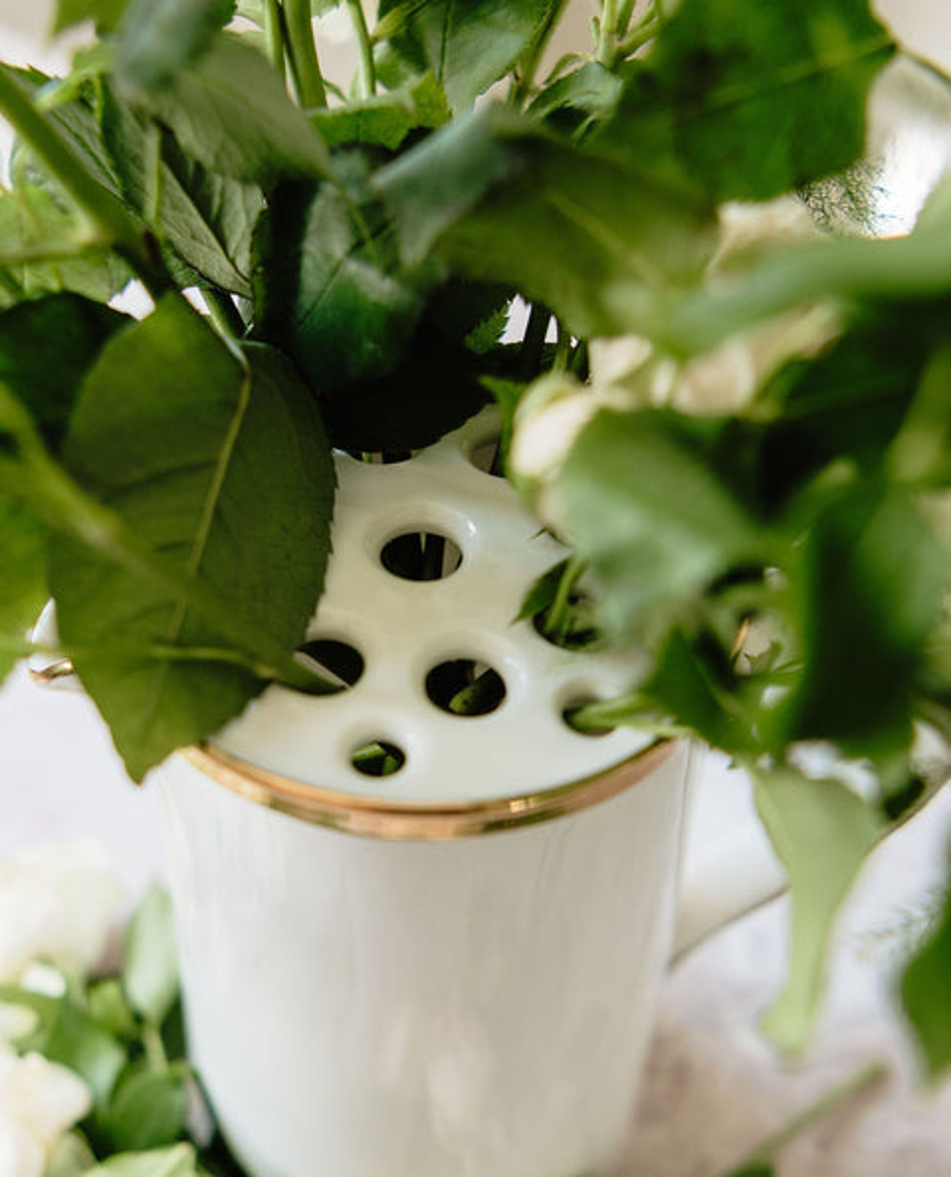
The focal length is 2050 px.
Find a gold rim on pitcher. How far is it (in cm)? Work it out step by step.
Pixel: (413, 811)
Edges: (183, 755), (658, 767)
Size in pixels = √((658 − 183)² + (767 − 755)²) = 475 px
True size ≈ 9.5 cm
Depth = focal length × true size / size in pixels = 2050 × 9.5 / 475 = 41.0 cm
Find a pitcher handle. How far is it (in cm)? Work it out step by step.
Pixel: (726, 880)
Edges: (674, 960), (759, 823)
Size in pixels = √((759 − 674)² + (960 − 823)²) = 161 px
True size ≈ 4.3 cm
Depth = focal length × true size / size in pixels = 2050 × 4.3 / 161 = 54.8 cm
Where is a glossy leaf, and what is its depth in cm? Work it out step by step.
Pixel: (199, 518)
Edges: (139, 775), (214, 335)
Size in pixels = √((214 − 139)² + (775 − 335)²) = 446 px
True size ≈ 8.8 cm
Depth = focal length × true size / size in pixels = 2050 × 8.8 / 446 = 40.4 cm
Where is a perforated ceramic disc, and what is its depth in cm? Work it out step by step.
Pixel: (436, 646)
Edges: (436, 444), (436, 801)
Size in pixels = 801 − 444 = 357 px
True size ≈ 7.5 cm
Depth = focal length × true size / size in pixels = 2050 × 7.5 / 357 = 43.1 cm
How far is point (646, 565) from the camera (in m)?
0.312
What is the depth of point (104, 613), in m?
0.401
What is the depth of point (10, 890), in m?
0.629
